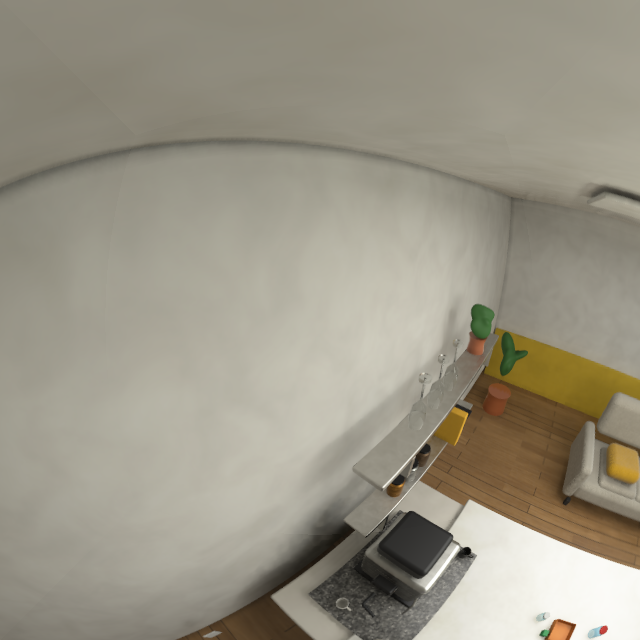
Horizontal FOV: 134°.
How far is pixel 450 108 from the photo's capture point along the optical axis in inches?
13.96

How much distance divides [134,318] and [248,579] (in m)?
1.884

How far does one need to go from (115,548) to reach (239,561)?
2.610ft

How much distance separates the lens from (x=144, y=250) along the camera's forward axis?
0.519 meters

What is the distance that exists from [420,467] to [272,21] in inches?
79.54

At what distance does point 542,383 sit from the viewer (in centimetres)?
325.8

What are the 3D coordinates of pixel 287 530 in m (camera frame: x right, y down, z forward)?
(-0.196, 1.266, 1.297)

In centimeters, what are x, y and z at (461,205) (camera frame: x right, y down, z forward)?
(100.3, -81.2, 164.2)

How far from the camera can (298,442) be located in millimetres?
1100

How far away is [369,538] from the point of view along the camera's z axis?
1.457 meters

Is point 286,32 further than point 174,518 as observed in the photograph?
No

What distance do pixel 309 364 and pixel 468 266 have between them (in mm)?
1748

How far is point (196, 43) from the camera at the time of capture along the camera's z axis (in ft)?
0.481

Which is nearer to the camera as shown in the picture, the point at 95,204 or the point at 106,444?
the point at 95,204

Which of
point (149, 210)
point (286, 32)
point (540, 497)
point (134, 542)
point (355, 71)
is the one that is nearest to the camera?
point (286, 32)

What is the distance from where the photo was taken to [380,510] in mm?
1306

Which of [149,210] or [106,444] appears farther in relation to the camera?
[106,444]

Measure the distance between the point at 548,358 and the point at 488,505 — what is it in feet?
8.014

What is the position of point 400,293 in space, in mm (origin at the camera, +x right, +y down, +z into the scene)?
(403, -133, 1323)

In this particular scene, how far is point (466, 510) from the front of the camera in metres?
1.483

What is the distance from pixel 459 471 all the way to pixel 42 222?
362.9cm

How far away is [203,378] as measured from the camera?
71.7 centimetres

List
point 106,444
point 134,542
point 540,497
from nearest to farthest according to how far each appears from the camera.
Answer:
point 106,444, point 134,542, point 540,497
